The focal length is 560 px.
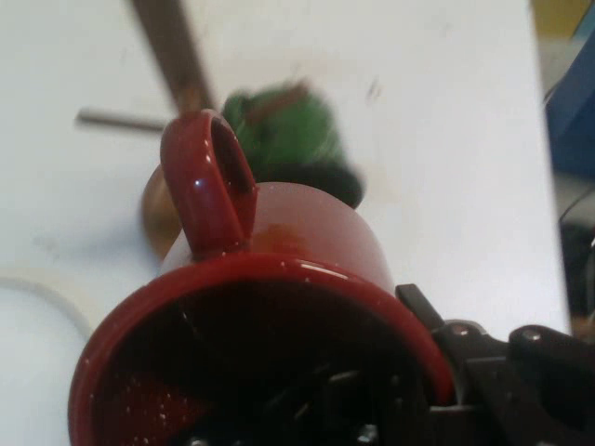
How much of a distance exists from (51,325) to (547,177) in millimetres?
427

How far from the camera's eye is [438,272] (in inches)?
18.12

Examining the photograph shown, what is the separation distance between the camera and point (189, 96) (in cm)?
28.8

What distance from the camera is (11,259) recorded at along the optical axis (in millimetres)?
468

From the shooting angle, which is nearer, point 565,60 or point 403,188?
point 403,188

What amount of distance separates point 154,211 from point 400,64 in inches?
10.63

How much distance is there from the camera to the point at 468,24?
559 mm

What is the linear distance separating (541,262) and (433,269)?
0.088 metres

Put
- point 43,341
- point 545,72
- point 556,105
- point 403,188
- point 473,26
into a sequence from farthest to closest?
point 545,72, point 556,105, point 473,26, point 403,188, point 43,341

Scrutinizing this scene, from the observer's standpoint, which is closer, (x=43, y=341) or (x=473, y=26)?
(x=43, y=341)

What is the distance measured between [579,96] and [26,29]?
844mm

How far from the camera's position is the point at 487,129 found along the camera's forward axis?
512mm

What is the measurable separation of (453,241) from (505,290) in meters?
0.056

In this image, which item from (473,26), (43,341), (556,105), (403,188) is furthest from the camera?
(556,105)

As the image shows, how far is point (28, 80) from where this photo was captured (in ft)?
1.760

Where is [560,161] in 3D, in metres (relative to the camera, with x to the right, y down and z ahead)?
(0.488, -0.114, 1.058)

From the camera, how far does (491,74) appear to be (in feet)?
1.756

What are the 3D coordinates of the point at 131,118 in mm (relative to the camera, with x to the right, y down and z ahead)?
(-153, -96, 520)

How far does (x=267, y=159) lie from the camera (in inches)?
13.43

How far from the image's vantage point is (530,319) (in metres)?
0.444

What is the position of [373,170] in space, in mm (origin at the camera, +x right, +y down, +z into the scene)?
(66, -46, 497)

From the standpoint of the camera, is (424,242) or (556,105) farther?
(556,105)

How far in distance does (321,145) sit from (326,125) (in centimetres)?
2.1
